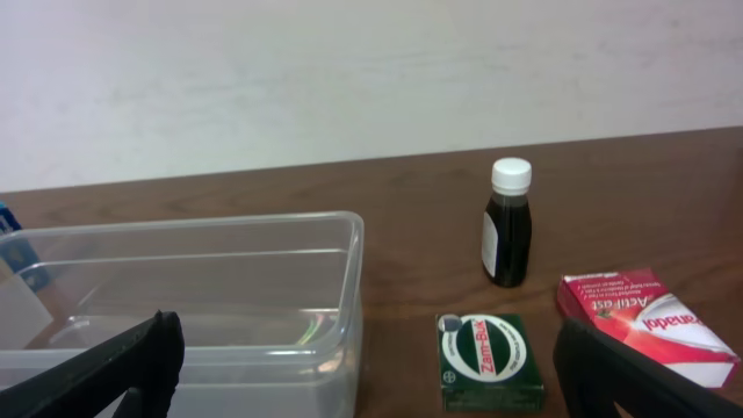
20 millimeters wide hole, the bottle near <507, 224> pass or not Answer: nope
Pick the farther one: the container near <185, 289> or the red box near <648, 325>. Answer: the container
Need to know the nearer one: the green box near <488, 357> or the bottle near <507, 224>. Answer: the green box
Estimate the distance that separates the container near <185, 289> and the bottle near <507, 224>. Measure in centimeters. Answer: ~28.8 centimeters
